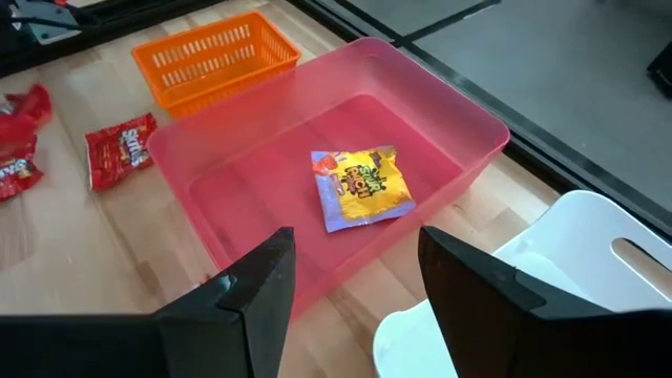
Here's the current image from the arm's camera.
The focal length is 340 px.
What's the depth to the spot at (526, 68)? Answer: around 183.6 centimetres
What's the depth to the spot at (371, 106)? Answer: around 39.9 centimetres
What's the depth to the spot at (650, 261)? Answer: around 23.9 centimetres
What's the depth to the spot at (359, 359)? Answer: around 24.5 centimetres
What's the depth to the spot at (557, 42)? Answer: around 198.7 centimetres
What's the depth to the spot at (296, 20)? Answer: around 50.5 centimetres
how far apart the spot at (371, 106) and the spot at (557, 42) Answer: around 216.6 centimetres
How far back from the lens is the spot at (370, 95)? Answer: around 40.8 centimetres
